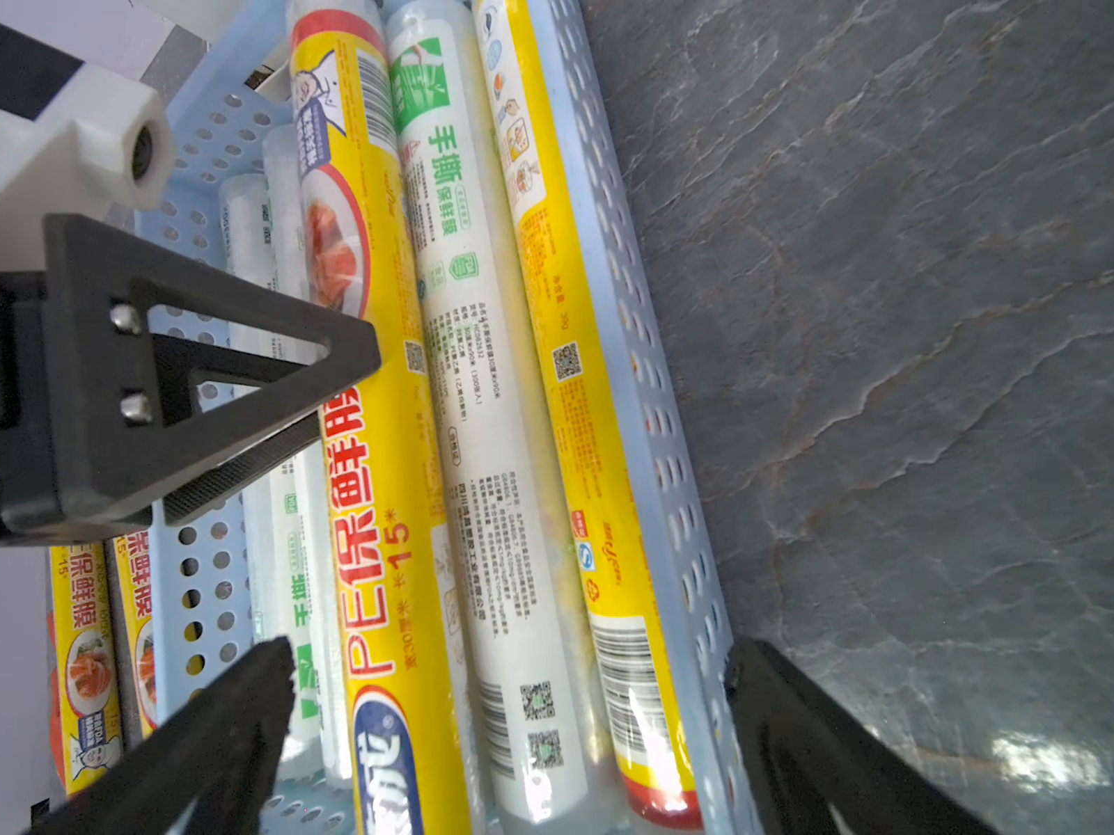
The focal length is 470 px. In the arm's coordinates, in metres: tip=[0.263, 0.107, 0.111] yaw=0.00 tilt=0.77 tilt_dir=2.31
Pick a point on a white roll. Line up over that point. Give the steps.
White roll: at (537, 694)
Where the gripper would land: (612, 596)
Gap right in the image ≈ -0.025 m
Gap up in the image ≈ -0.033 m
Image right, in the arm's axes = (cos(yaw), sin(yaw)) = (cos(0.00), sin(0.00)) = (1.000, 0.000)
Image up, in the arm's axes = (-sin(yaw), cos(yaw)) = (0.000, 1.000)
Move = gap right * image right + gap up * image up = -0.025 * (1.000, 0.000) + (-0.033) * (0.000, 1.000) = (-0.025, -0.033) m
Target = tip + move = (0.263, 0.107) + (-0.025, -0.033) = (0.238, 0.074) m
Length of the move = sqrt((-0.025)^2 + (-0.033)^2) = 0.041 m
Already lined up (within 0.02 m)? 0.041 >= 0.02, so no
